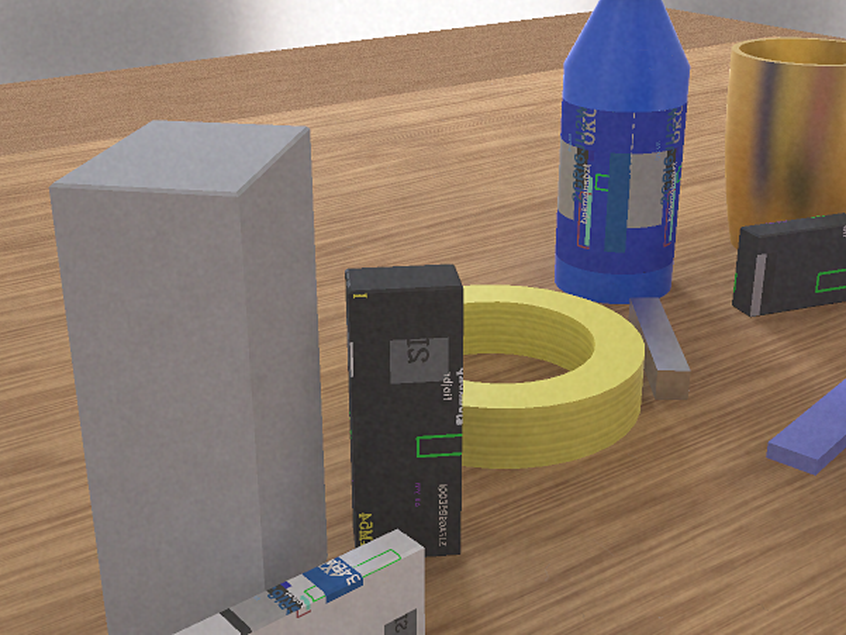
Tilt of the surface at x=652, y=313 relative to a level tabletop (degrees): 0
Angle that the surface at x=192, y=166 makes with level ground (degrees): 0
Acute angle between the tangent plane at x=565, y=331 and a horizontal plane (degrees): 90
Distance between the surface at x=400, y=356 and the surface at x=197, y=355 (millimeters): 77
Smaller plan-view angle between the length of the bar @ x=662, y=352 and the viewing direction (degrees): 1
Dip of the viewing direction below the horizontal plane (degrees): 24
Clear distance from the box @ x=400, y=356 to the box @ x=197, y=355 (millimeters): 9
